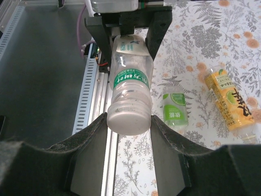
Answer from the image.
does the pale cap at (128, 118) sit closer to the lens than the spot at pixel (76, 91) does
yes
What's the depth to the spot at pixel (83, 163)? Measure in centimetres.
7.2cm
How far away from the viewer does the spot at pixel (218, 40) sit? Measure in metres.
0.552m
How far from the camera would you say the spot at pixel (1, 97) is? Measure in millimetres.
521mm
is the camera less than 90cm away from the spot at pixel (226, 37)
yes
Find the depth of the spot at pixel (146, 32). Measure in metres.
0.594m
